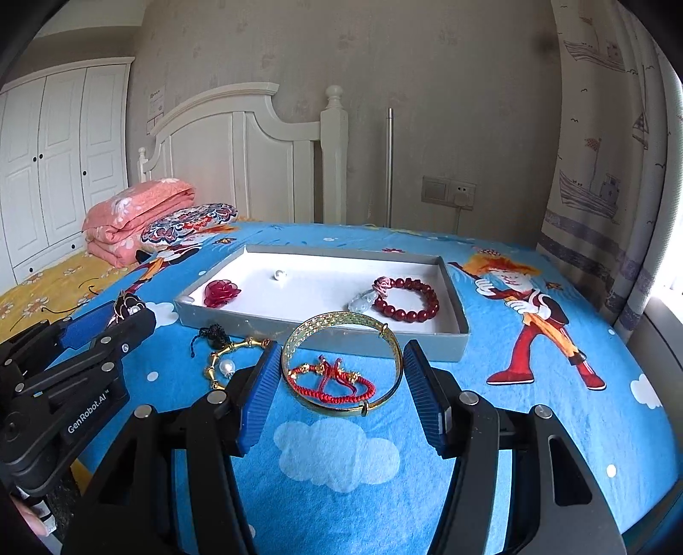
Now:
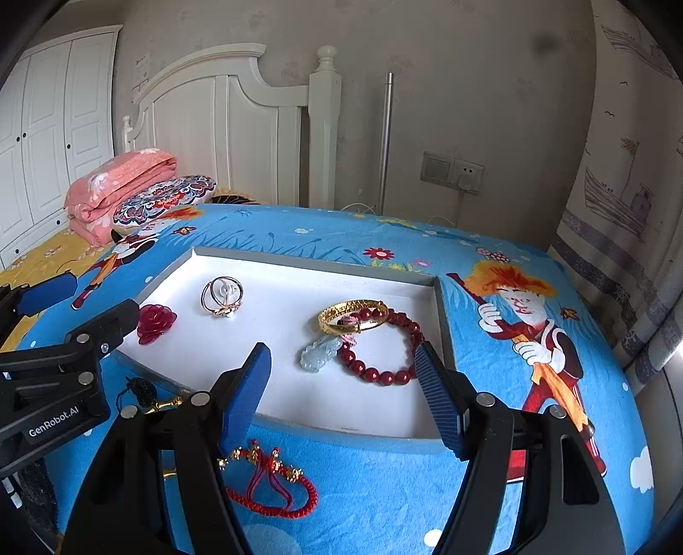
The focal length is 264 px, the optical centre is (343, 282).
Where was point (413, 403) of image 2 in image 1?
[433, 331]
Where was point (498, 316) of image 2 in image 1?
[491, 286]
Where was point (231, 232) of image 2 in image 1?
[269, 240]
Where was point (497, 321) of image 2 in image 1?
[491, 289]
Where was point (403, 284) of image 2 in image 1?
[415, 264]
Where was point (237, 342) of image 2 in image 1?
[294, 303]
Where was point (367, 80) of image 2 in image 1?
[370, 115]
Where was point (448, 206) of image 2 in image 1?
[447, 222]
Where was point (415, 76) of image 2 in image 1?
[411, 109]
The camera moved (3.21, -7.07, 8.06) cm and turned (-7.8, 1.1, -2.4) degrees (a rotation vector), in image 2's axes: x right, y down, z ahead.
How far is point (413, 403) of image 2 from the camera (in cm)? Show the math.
Same point in image 1: (433, 331)
Lens distortion: too large to triangulate
Estimated depth ≈ 17.5 cm
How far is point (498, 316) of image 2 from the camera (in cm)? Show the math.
Same point in image 1: (491, 286)
Lens distortion: too large to triangulate
Estimated depth ≈ 25.9 cm
